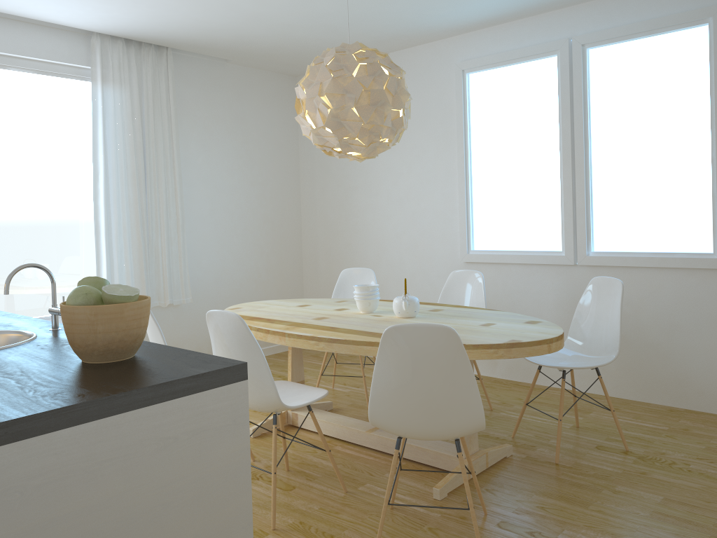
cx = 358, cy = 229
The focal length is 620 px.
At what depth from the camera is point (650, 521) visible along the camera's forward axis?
253cm

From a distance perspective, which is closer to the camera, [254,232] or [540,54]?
[540,54]

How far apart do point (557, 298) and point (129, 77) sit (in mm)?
3628

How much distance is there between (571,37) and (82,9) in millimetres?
3319

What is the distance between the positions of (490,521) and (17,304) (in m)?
3.48

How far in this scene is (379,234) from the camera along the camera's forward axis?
18.2 ft

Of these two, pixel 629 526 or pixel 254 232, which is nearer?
pixel 629 526

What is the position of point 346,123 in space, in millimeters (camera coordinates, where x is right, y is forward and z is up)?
(-59, 3143, 538)

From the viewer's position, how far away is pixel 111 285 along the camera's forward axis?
1.49m

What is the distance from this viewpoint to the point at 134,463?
1.21 metres

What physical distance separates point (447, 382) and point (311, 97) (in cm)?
166

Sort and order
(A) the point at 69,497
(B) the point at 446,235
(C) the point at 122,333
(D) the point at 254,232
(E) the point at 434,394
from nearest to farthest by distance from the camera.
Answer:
(A) the point at 69,497
(C) the point at 122,333
(E) the point at 434,394
(B) the point at 446,235
(D) the point at 254,232

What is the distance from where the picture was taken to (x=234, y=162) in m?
5.61

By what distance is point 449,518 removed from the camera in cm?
260

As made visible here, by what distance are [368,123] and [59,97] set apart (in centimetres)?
268

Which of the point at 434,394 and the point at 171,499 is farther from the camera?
the point at 434,394

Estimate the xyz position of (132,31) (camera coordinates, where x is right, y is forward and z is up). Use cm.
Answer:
(-167, 457, 147)

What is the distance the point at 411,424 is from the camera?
226 cm

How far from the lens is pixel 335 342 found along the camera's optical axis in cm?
283

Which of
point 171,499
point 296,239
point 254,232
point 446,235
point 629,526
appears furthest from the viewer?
point 296,239

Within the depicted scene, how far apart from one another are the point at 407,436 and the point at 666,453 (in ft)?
5.69

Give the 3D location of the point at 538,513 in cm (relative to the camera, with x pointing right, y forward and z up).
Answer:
(76, 262, -120)

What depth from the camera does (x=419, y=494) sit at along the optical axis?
284 cm
